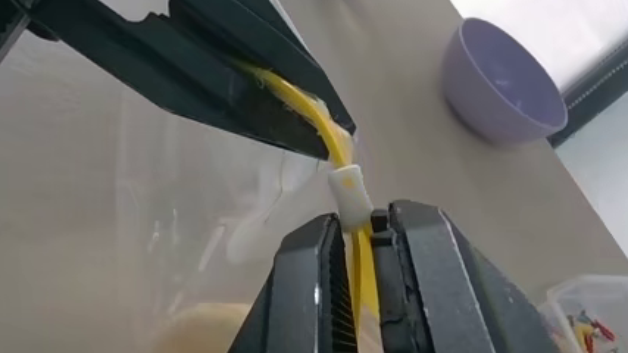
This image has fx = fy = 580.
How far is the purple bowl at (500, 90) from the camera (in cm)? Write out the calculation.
Actual size ~ 12.4 cm
Edge pixels: (448, 45), (549, 133)
Size in the image = sqrt((549 - 448)**2 + (133 - 45)**2) = 134 px
Depth = focal length * actual size / size in the image = 580 * 12.4 / 134 = 53.7 cm
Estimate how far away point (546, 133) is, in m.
0.53
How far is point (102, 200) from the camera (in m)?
0.27
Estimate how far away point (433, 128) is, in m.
0.52
